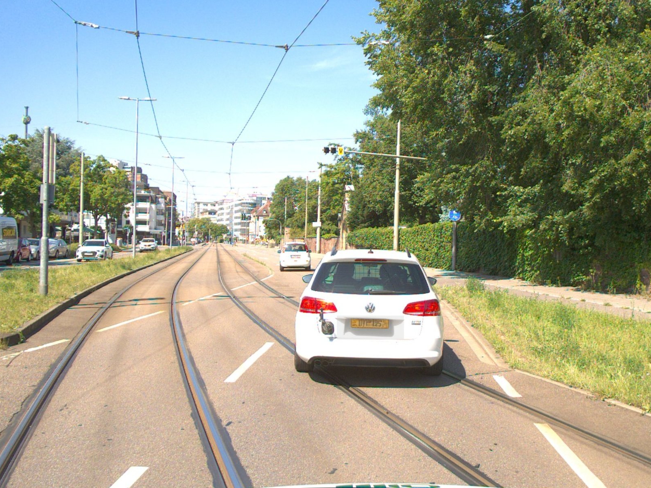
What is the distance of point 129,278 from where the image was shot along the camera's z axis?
85.8 ft

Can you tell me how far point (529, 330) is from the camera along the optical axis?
10765mm

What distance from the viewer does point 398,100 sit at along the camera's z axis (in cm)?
2648

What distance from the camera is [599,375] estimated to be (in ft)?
24.1

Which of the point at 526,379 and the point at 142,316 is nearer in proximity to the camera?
the point at 526,379

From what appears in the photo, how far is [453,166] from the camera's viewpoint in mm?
25797

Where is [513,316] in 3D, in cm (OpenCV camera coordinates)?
(378, 140, 1310)

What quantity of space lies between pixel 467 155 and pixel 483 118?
73.8 inches

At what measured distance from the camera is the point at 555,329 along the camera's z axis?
11.3 metres

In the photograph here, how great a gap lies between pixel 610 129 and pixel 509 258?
38.6 feet

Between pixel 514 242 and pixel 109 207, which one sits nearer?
pixel 514 242

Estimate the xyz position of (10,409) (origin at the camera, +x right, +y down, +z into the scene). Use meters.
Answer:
(-2.92, 1.47, 6.23)

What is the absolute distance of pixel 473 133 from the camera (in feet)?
79.6

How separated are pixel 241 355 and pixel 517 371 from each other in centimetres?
376

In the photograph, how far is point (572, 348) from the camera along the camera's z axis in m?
9.32

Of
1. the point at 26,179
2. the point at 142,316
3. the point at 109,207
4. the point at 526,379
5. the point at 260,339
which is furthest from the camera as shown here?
the point at 109,207

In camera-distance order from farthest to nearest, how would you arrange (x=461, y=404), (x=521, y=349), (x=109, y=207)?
(x=109, y=207), (x=521, y=349), (x=461, y=404)

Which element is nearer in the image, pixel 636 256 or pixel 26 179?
pixel 636 256

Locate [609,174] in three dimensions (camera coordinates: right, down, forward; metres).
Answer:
(8.09, -1.89, 18.40)

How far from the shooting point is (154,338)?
1083 centimetres

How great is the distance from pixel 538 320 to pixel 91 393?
8.47 m

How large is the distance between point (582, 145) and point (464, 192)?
18.2 ft

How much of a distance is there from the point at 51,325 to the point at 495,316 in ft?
28.5
